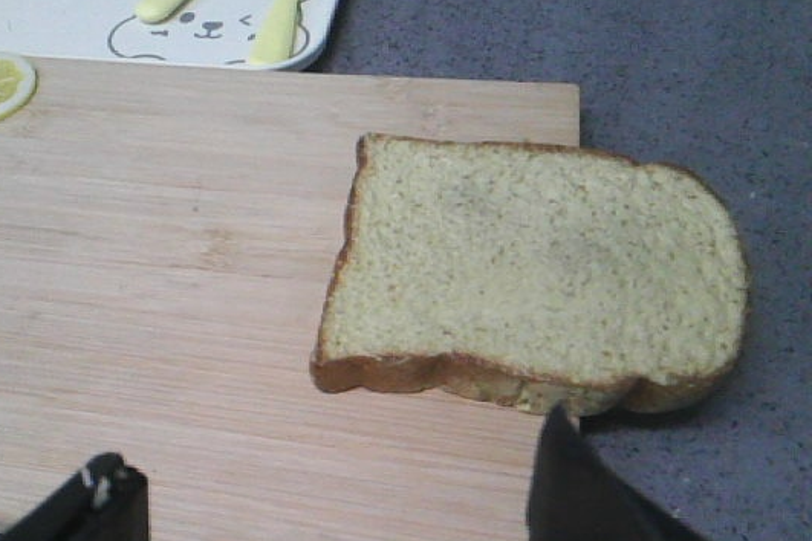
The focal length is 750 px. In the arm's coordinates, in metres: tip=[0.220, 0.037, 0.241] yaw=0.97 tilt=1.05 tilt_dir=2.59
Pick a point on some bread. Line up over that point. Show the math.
Bread: pixel (535, 274)
Spot straight below the gripper: below the image
Gap right in the image: about 0.064 m
Gap up in the image: about 0.123 m
Image right, in the arm's axes = (cos(yaw), sin(yaw)) = (cos(0.97), sin(0.97)) = (0.565, 0.825)
Image up, in the arm's axes = (-sin(yaw), cos(yaw)) = (-0.825, 0.565)
Move = gap right * image right + gap up * image up = 0.064 * (0.565, 0.825) + 0.123 * (-0.825, 0.565) = (-0.065, 0.122) m
Goal = tip + move = (0.220, 0.037) + (-0.065, 0.122) = (0.155, 0.159) m
Length of the move = sqrt((-0.065)^2 + 0.122^2) = 0.138 m
Lined up to begin with (within 0.02 m)? 0.138 >= 0.02, so no
